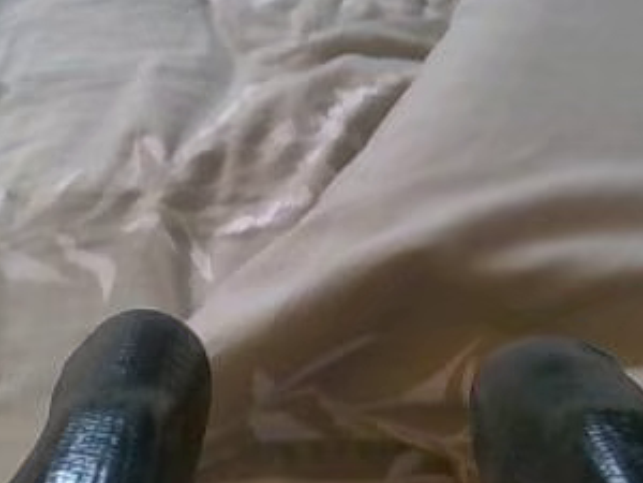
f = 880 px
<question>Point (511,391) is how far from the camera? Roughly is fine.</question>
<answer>About 9 centimetres</answer>
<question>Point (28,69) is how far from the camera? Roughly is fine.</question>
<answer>About 52 centimetres</answer>
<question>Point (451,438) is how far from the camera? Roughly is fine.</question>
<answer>About 30 centimetres</answer>
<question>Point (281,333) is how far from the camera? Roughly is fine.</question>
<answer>About 30 centimetres</answer>
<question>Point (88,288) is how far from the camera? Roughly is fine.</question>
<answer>About 41 centimetres</answer>
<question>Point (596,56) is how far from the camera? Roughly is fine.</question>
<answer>About 33 centimetres</answer>
